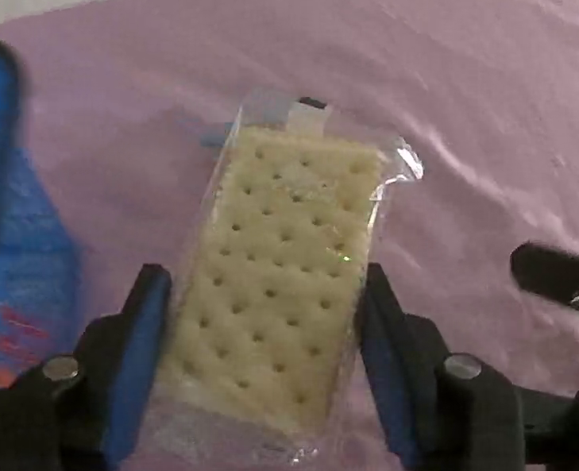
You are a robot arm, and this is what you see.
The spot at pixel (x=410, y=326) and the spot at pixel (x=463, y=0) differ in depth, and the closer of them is the spot at pixel (x=410, y=326).
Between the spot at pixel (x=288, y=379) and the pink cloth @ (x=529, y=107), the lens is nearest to the spot at pixel (x=288, y=379).
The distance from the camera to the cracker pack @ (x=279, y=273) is 11.0 cm.
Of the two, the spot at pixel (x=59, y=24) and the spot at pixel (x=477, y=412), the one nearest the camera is the spot at pixel (x=477, y=412).
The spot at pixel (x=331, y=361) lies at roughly 10.3 cm from the camera.
